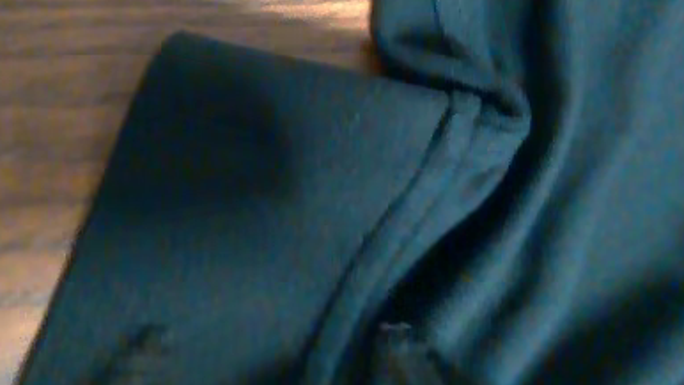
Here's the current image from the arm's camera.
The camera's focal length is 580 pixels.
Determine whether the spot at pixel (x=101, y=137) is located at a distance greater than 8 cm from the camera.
yes

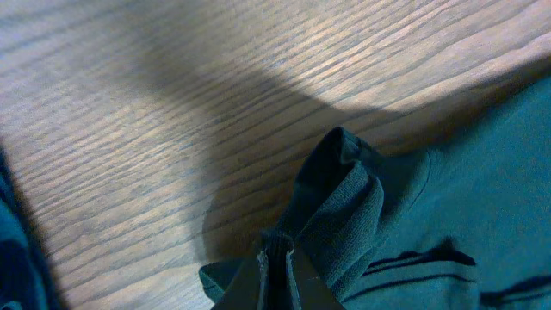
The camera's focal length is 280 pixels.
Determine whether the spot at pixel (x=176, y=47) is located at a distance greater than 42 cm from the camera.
no

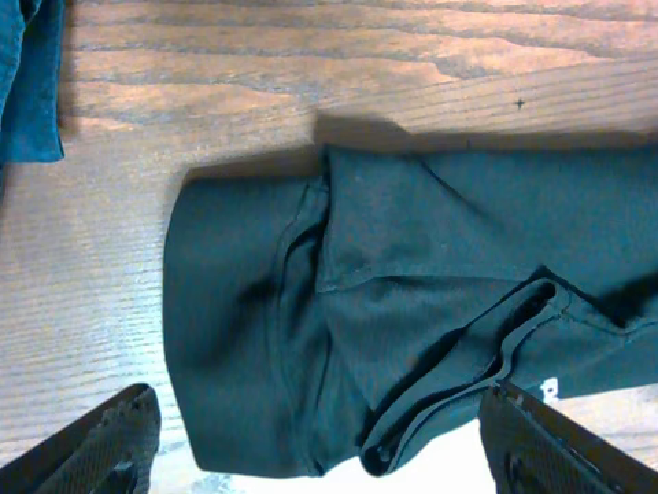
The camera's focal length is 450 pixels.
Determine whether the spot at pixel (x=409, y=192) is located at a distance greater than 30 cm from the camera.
no

